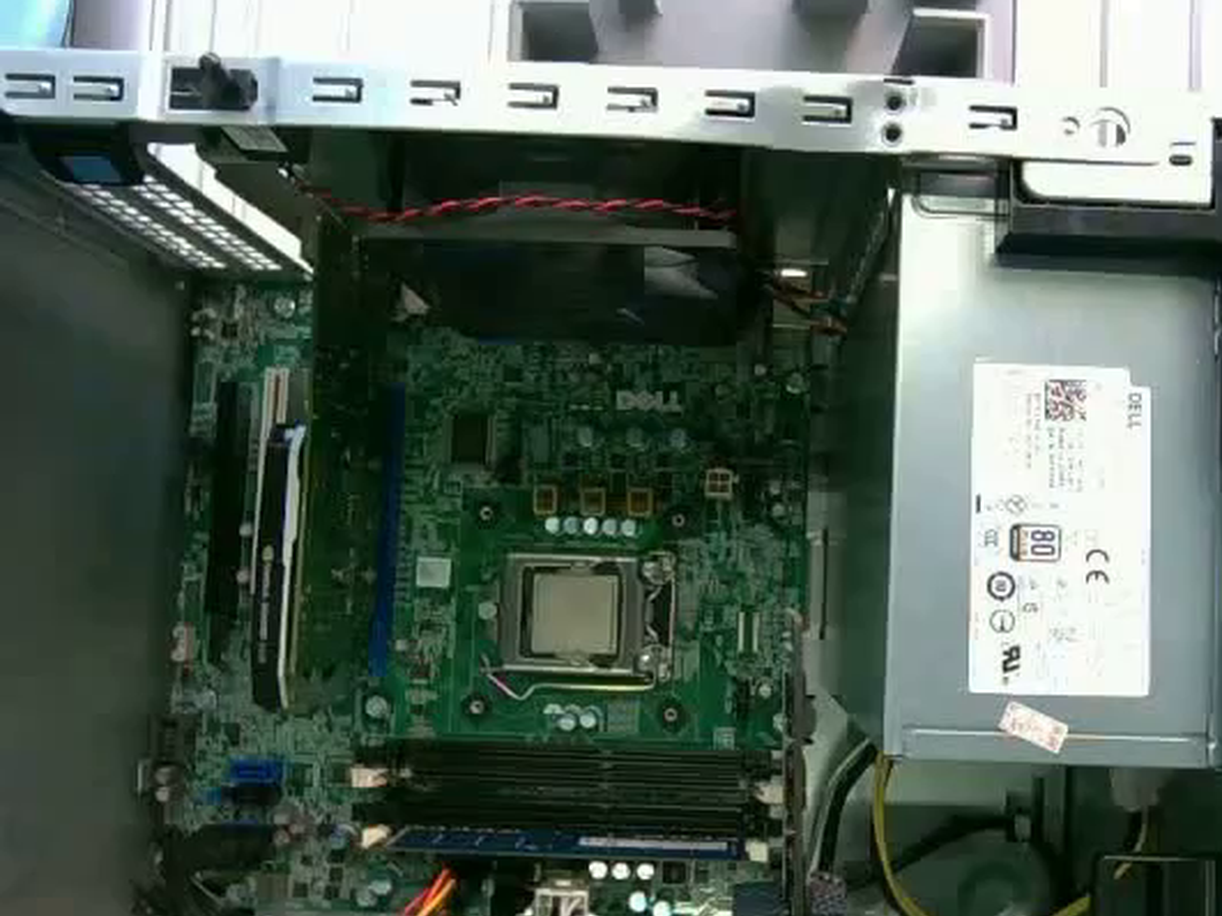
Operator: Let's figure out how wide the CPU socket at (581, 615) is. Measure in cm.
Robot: 4.5cm
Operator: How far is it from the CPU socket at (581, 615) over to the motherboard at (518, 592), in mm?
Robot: 26mm
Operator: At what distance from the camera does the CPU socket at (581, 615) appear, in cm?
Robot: 34.8cm
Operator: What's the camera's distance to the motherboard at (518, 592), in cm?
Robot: 34.9cm
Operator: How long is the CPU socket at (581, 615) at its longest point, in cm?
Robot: 6.6cm
